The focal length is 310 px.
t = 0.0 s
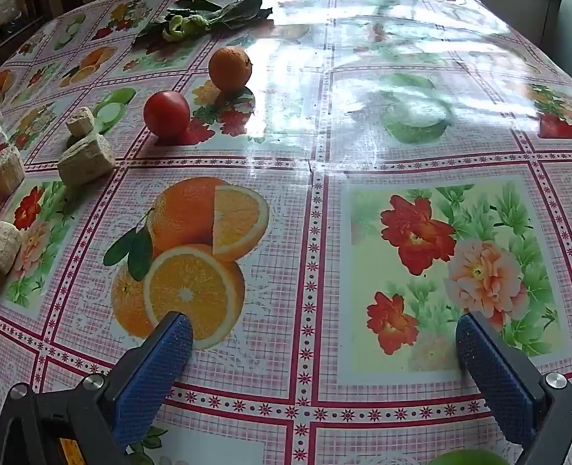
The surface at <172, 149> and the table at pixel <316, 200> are 102 mm apart.
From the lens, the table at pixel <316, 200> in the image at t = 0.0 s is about 152 mm away.
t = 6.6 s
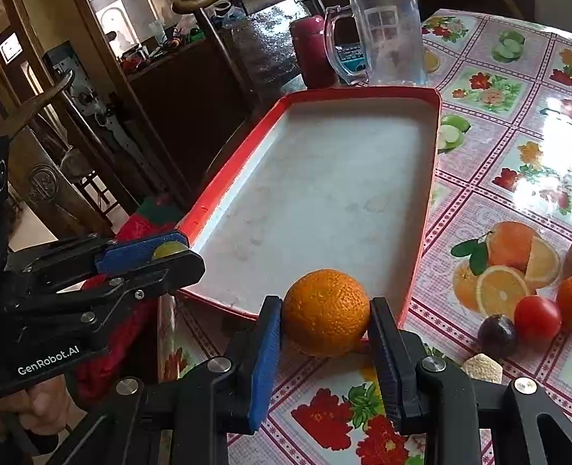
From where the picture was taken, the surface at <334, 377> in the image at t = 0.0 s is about 105 mm away.
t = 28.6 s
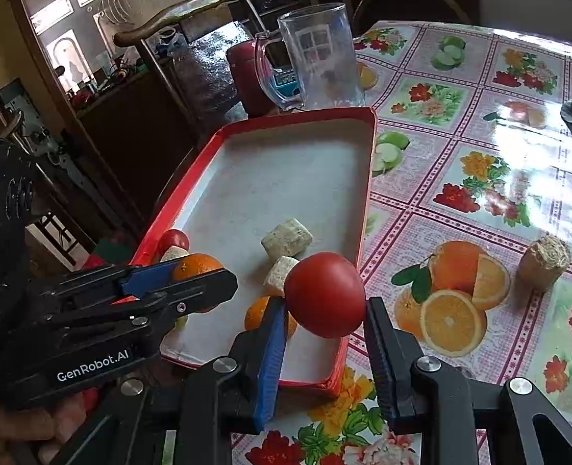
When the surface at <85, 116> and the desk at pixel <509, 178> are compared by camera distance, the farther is the surface at <85, 116>.
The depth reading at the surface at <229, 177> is 363 mm.
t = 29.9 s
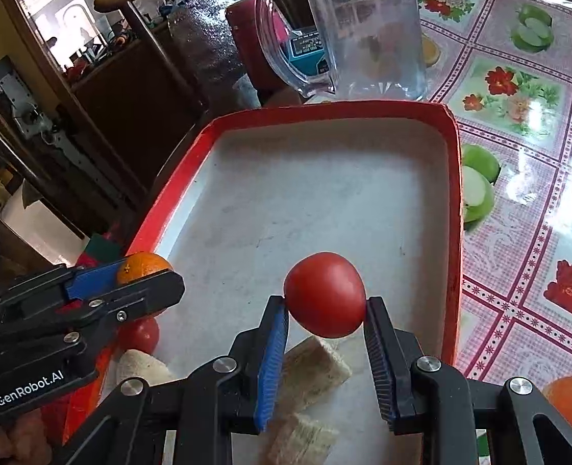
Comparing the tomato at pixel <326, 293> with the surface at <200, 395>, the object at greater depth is the tomato at pixel <326, 293>.
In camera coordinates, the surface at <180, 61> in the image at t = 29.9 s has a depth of 548 mm.
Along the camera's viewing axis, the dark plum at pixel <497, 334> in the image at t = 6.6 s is 139 mm out.
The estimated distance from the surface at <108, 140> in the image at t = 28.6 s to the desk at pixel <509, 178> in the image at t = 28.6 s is 1228 mm.
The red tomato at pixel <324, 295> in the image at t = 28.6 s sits 108 mm from the camera.
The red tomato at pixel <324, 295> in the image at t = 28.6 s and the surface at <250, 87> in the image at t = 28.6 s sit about 491 mm from each other.
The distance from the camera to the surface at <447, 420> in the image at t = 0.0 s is 87 mm.
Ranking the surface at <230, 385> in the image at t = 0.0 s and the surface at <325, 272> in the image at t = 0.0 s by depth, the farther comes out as the surface at <325, 272> in the image at t = 0.0 s.
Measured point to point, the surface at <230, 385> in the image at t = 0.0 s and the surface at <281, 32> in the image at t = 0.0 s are 315 mm apart.
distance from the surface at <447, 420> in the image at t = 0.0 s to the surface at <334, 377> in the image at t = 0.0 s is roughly 46 mm
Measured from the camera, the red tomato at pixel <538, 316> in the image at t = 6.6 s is 130 mm away.
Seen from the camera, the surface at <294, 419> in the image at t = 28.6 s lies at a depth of 171 mm.
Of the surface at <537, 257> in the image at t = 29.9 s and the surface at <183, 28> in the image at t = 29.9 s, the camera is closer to the surface at <537, 257> in the image at t = 29.9 s.
